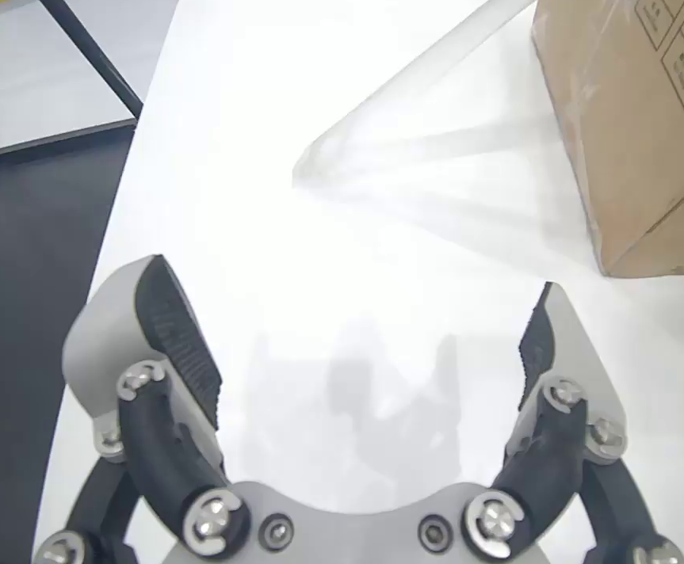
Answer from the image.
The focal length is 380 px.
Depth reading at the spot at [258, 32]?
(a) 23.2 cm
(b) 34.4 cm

b

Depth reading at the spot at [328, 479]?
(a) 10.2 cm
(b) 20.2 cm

b

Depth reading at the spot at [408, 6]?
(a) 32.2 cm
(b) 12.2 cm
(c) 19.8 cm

a

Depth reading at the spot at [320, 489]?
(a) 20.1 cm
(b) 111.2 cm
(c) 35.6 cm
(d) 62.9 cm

a

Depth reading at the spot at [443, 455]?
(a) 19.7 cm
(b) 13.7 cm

a

